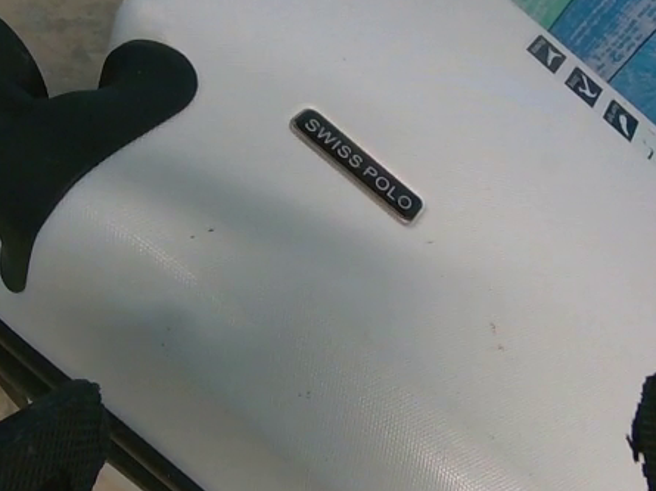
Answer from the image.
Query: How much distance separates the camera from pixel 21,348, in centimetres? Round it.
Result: About 19cm
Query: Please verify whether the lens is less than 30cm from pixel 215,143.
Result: Yes
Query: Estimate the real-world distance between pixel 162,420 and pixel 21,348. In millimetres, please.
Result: About 51mm
